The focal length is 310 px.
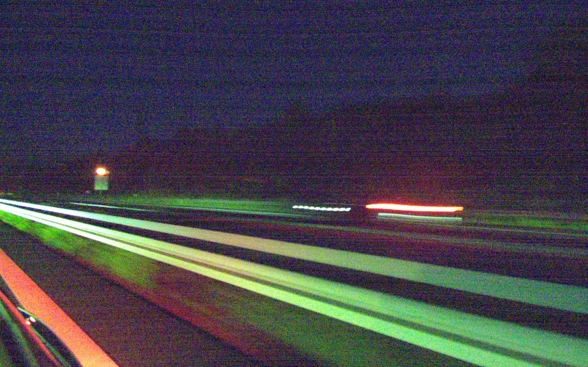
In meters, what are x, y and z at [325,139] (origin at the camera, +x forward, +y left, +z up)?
(31.96, -3.73, 4.43)

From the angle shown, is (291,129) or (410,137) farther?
(291,129)

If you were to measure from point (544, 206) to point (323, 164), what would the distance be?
59.6 ft

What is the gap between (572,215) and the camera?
51.6ft

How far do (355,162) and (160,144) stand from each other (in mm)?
56467

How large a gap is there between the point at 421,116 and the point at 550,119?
33.3ft

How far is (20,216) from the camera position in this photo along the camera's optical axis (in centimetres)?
1274

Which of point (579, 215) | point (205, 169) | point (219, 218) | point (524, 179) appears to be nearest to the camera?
point (219, 218)

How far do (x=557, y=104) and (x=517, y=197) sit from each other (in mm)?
6301

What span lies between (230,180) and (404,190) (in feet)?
75.3

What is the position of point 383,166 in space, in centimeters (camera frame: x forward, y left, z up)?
(2793, -857, 138)

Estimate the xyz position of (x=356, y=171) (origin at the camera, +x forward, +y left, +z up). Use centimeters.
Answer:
(2949, -651, 105)

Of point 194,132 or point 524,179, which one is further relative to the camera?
point 194,132

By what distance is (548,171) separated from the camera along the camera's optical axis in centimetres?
1926

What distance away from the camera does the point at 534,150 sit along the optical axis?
67.0ft

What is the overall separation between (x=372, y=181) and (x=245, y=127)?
2818 cm

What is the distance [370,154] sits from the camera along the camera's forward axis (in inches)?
1158

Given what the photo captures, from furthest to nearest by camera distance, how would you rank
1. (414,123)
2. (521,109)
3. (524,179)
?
(414,123) > (521,109) > (524,179)

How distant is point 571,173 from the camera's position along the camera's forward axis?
1899 centimetres

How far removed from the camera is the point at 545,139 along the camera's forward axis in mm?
20597

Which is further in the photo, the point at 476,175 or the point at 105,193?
the point at 105,193

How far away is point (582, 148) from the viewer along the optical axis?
61.8 ft

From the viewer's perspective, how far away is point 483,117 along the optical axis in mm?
24358
